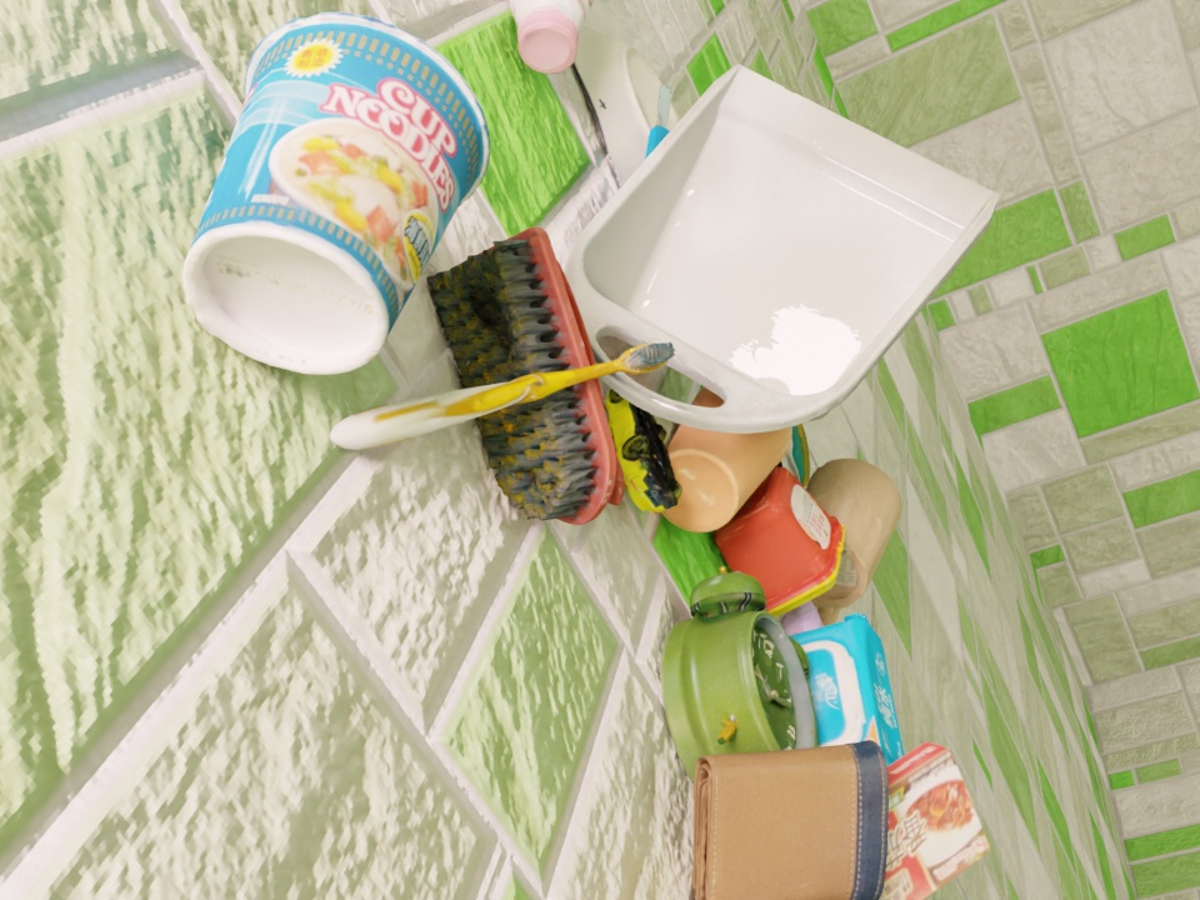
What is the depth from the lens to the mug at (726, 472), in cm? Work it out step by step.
Edges: (668, 447), (791, 447)
Real size parallel to the image plane ≈ 8.4 cm
Apparent size = 791 − 668 = 123 px
Focal length ≈ 1150 px
Distance = focal length × real size ÷ apparent size = 1150 × 8.4 ÷ 123 = 78.5 cm
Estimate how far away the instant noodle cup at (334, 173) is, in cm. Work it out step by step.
Edges: (392, 24), (280, 369)
Real size parallel to the image plane ≈ 13.6 cm
Apparent size = √((392 − 280)² + (369 − 24)²) = 363 px
Distance = focal length × real size ÷ apparent size = 1150 × 13.6 ÷ 363 = 43.1 cm
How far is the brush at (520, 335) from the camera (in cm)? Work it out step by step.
Edges: (484, 250), (582, 524)
Real size parallel to the image plane ≈ 14.6 cm
Apparent size = √((582 − 484)² + (524 − 250)²) = 291 px
Distance = focal length × real size ÷ apparent size = 1150 × 14.6 ÷ 291 = 57.7 cm
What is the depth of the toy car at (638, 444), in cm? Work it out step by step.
Edges: (613, 391), (648, 512)
Real size parallel to the image plane ≈ 7.7 cm
Apparent size = √((648 − 613)² + (512 − 391)²) = 126 px
Distance = focal length × real size ÷ apparent size = 1150 × 7.7 ÷ 126 = 70.3 cm
